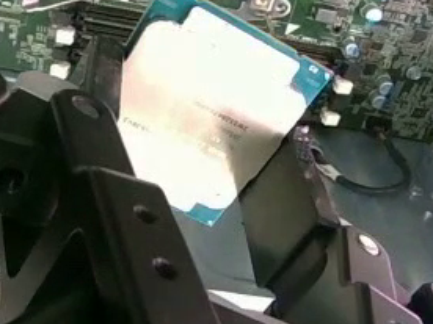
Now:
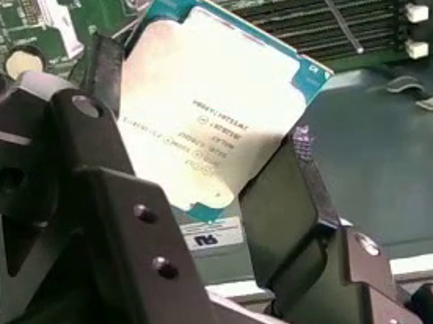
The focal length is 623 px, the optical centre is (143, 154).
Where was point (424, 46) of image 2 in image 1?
[336, 116]
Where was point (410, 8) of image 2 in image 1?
[338, 79]
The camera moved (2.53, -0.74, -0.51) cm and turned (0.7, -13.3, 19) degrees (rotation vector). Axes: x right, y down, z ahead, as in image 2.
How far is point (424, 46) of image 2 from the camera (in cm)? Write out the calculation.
In image 1: (336, 116)
Lens distortion: small
With the camera's turn undone = (336, 116) rotated by (-0.7, 13.3, -19) degrees = (482, 28)
Disparity in x = 482 - 424 = 58 px
Pixels from centre = 482 - 143 = 339 px
Depth = (focal length * move right - pixels from centre * move ahead) / disparity = (623 * 2.53 - 339 * (-0.51)) / 58 = (1576.19 - (-172.89)) / 58 = 1749.08 / 58 = 30.2 cm
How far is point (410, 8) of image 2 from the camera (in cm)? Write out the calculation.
In image 1: (338, 79)
Lens distortion: small
With the camera's turn undone = (338, 79) rotated by (-0.7, 13.3, -19) degrees = (470, -11)
Disparity in x = 470 - 410 = 60 px
Pixels from centre = 470 - 143 = 327 px
Depth = (focal length * move right - pixels from centre * move ahead) / disparity = (623 * 2.53 - 327 * (-0.51)) / 60 = (1576.19 - (-166.77)) / 60 = 1742.96 / 60 = 29.0 cm
